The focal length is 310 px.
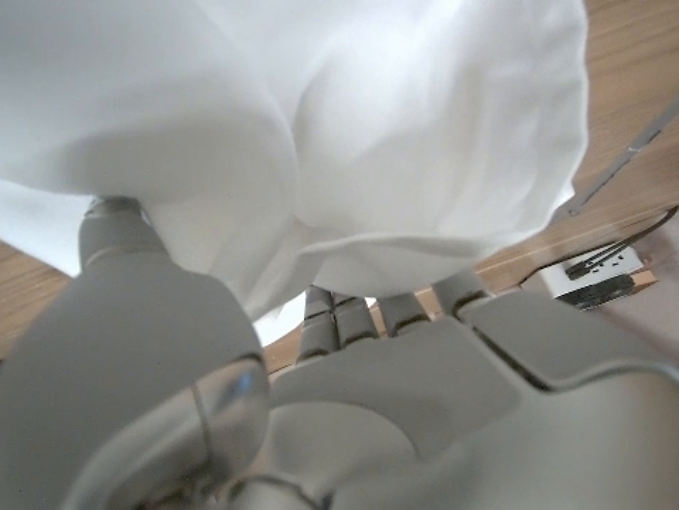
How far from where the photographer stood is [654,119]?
0.217 meters

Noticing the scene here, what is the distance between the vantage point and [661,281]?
1.723 feet

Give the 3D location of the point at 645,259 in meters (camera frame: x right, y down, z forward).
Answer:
(0.479, 0.008, 0.533)

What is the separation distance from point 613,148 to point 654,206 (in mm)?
237

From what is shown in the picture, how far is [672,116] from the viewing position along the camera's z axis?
223mm

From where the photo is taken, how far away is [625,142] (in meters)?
0.231

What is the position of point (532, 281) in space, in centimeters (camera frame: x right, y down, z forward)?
(30.2, 3.9, 51.9)

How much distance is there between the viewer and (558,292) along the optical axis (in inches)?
19.27

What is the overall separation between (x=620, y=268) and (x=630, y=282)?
1.16 inches

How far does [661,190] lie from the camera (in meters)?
0.351

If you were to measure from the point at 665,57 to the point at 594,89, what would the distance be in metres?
0.034

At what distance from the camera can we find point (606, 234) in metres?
0.433

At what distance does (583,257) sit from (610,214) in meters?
0.153

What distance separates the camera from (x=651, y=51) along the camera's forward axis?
162 millimetres

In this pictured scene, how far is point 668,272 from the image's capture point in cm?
52.1

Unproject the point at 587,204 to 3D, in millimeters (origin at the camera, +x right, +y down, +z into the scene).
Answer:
(227, -42, 309)

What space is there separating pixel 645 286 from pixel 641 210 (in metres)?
0.216
